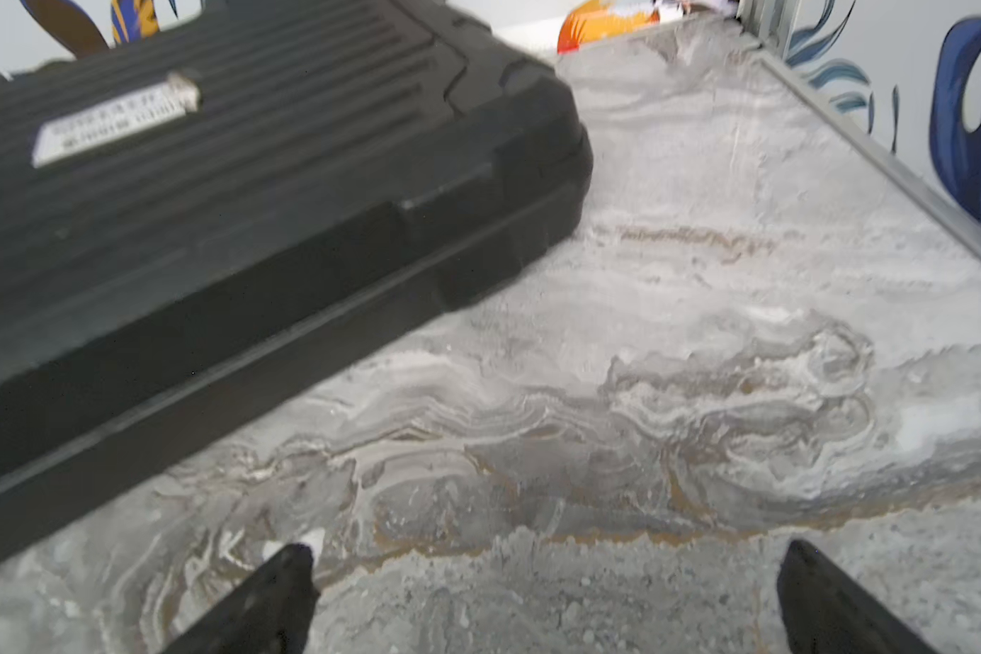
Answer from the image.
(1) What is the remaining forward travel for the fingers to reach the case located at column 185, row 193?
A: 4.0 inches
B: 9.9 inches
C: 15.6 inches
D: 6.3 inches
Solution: A
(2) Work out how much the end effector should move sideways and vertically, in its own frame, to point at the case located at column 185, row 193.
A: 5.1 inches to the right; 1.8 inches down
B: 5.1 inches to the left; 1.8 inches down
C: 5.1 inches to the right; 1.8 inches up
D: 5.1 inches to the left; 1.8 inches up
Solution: D
